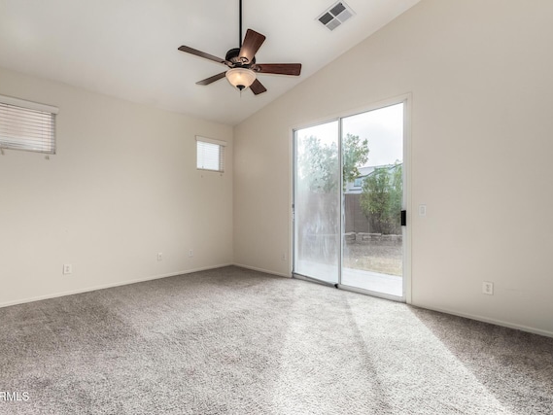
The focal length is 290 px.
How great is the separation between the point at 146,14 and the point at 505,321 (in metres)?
4.56

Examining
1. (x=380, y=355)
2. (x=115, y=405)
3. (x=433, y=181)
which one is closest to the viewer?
(x=115, y=405)

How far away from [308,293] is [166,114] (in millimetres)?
3502

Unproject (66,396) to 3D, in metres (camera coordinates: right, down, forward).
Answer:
(-1.26, 1.13, 1.73)

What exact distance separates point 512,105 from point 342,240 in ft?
7.58

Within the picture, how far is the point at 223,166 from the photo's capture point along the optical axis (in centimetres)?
548

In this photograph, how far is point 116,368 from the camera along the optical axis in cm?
202

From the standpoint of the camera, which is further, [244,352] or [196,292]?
[196,292]

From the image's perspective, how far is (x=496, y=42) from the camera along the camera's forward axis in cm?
283

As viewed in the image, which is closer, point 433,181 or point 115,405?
point 115,405

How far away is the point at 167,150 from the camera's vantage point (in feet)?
15.3

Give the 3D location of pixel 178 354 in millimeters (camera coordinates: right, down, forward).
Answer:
(-758, 1131, 2243)

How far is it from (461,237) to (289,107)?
3.03m

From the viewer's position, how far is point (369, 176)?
3794mm

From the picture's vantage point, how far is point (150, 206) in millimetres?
4494

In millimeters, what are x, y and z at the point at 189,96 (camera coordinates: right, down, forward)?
(-1316, -1659, 4370)

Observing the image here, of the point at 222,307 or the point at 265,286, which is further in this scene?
the point at 265,286

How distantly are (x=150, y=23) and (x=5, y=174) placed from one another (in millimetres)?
2335

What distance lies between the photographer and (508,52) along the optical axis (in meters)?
2.77

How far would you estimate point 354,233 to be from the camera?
12.9ft

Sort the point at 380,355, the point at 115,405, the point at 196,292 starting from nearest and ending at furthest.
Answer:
1. the point at 115,405
2. the point at 380,355
3. the point at 196,292

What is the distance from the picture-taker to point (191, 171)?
5.00 m

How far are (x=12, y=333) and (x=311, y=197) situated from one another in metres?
3.69
